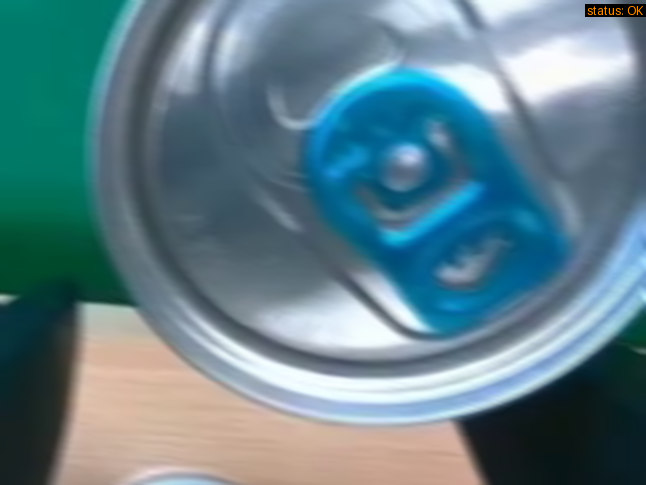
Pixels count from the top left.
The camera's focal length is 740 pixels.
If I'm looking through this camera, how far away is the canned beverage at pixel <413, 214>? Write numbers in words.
Eight centimetres.
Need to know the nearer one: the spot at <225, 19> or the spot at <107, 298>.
The spot at <225, 19>.
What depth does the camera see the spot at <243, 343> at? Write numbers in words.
Eight centimetres.
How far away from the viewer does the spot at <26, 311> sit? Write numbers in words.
Nine centimetres.
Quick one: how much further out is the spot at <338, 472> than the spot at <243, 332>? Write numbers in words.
Twelve centimetres.
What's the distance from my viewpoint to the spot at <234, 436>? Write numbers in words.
Nineteen centimetres.
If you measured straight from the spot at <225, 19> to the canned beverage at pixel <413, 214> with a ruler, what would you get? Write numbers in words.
Three centimetres.
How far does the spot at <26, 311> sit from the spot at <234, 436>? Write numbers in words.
Eleven centimetres.
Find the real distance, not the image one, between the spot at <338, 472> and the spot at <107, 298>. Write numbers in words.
Eight centimetres.
